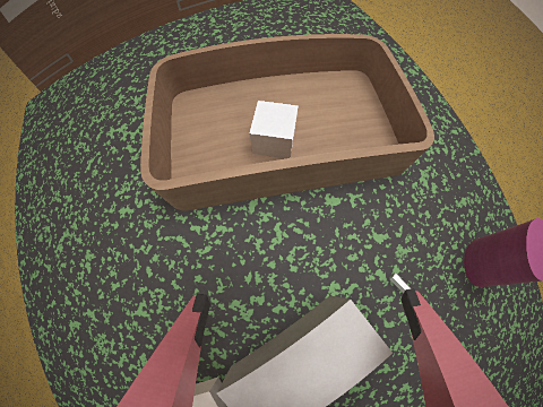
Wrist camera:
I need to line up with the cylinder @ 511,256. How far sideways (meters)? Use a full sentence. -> The lateral shift required before the jaws line up with the cylinder @ 511,256 is 0.163 m right.
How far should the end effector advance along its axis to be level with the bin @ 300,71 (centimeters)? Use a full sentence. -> The forward offset of the bin @ 300,71 from the gripper's fingertips along the gripper's pointing direction is 21.3 cm.
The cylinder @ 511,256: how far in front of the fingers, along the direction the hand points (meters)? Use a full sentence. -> Along the gripper's pointing direction, the cylinder @ 511,256 lies ahead of the fingertips by 0.021 m.
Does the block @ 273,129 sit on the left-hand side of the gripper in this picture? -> yes
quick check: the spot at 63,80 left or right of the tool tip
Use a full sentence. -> With the gripper as reference, the spot at 63,80 sits to the left.
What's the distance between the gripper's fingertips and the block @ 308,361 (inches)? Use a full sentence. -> The block @ 308,361 is located 1.5 in from the end effector's fingertips.
